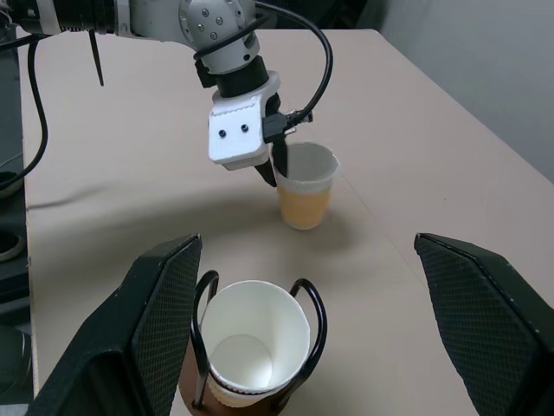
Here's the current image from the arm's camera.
Comparing how far the cup at (305, 186) and the spot at (280, 214) are from the camera, the farther is the spot at (280, 214).
From where the picture was taken, the spot at (401, 243) is about 447 millimeters away.
The straight-line distance between the spot at (191, 31) and the cup at (305, 186) is 181 millimeters.
The camera sees the spot at (95, 230) at a depth of 377 millimeters.
The depth of the spot at (313, 196) exceeds that of the spot at (191, 31) by 101 millimeters.
The distance of the spot at (152, 270) from the spot at (280, 214) is about 364 millimeters.
The spot at (152, 270) is at a depth of 73 millimeters.
Along the camera's viewing axis, the spot at (501, 269) is 73 millimeters out.
